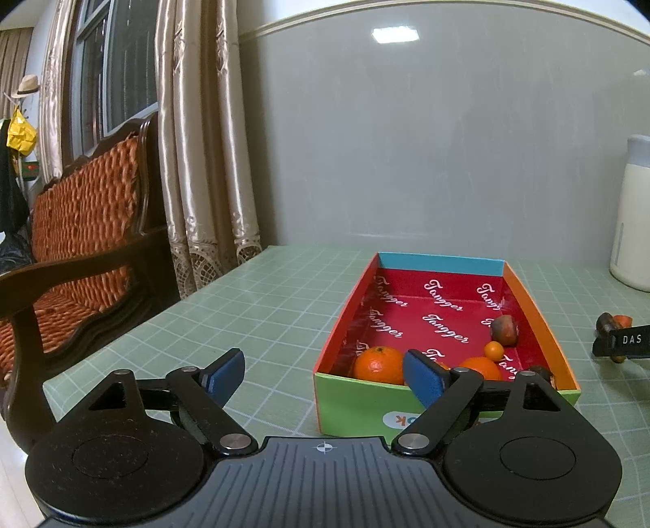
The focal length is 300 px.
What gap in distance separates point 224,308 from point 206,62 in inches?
22.19

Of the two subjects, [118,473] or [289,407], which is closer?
[118,473]

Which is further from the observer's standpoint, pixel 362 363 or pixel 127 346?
pixel 127 346

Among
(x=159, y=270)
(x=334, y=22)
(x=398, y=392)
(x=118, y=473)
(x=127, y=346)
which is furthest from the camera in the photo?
(x=159, y=270)

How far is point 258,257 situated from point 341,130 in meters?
0.309

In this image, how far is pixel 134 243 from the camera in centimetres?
59.0

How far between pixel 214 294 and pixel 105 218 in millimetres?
594

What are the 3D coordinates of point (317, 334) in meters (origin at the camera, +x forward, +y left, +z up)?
(0.317, 0.006, -0.058)

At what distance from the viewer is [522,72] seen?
1.222ft

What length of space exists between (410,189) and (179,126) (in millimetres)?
497

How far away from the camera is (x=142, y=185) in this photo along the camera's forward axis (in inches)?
25.61

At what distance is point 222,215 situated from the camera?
0.652 m

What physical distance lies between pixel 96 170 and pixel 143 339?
82.0 cm

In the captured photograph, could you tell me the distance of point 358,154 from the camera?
0.574 meters

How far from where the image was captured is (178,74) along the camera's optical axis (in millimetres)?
483

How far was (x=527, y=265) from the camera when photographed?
449mm

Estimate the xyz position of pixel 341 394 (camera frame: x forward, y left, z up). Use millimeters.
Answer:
(166, -10, -66)

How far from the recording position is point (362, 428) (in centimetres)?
17.5

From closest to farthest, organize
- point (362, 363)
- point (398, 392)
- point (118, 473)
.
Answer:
point (118, 473), point (398, 392), point (362, 363)

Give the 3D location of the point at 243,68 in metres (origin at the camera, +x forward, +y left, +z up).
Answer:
(0.593, 0.196, 0.517)

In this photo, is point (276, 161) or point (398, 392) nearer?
point (398, 392)

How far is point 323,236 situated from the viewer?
26.43 inches

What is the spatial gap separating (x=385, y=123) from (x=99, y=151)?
0.957 meters
